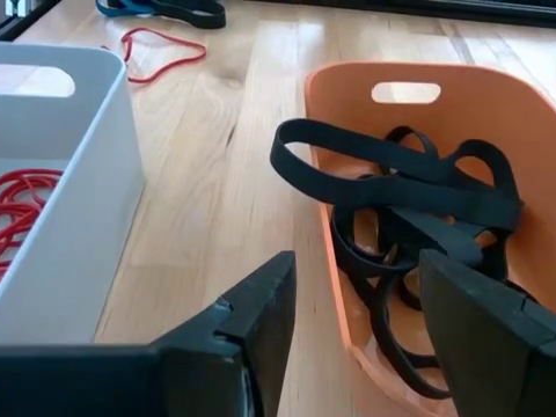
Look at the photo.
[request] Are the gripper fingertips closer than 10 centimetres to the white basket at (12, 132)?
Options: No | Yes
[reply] No
